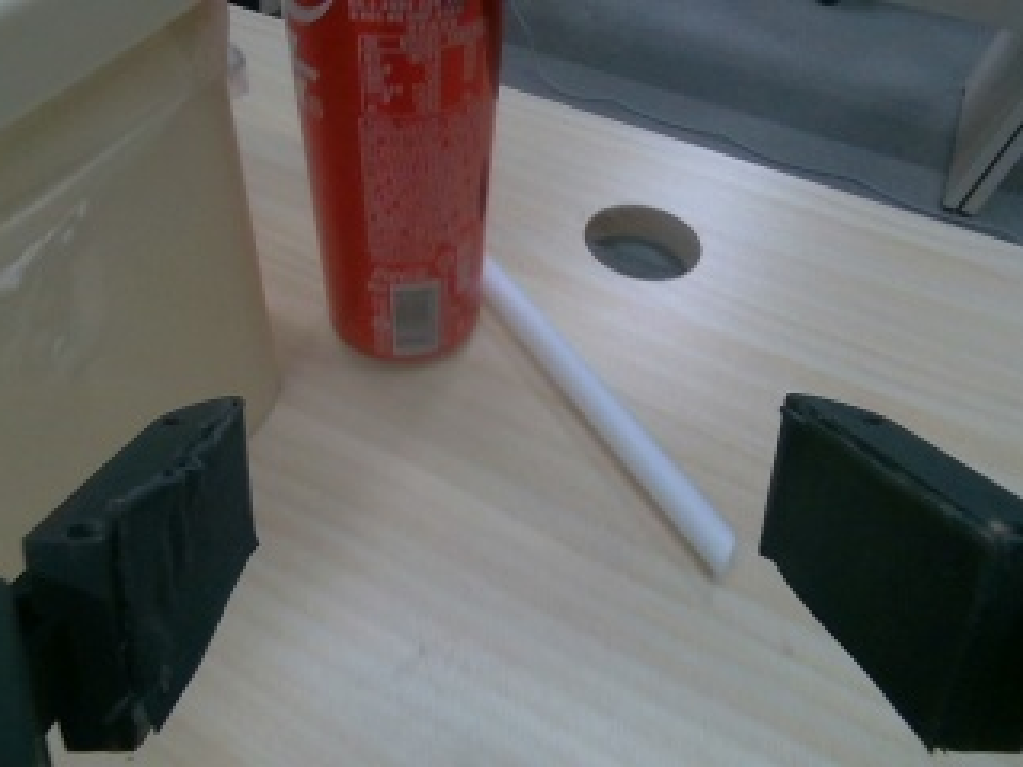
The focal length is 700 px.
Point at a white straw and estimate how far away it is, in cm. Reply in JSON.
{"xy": [672, 490], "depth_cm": 21.6}
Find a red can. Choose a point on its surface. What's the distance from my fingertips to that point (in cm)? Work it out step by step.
Where the fingertips would meet: at (498, 424), depth: about 11.2 cm
Red can: at (394, 55), depth: about 16.1 cm
Forward = object depth - fingertip depth = 16.1 - 11.2 = 4.9 cm
Right of the fingertips: about -2.0 cm
Down from the fingertips: about -8.3 cm
Total distance = sqrt(forward^2 + right^2 + down^2) = sqrt(4.9^2 + (-2.0)^2 + (-8.3)^2) = 9.8 cm
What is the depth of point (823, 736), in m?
0.181
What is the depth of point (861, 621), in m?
0.077
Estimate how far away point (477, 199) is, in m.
0.206
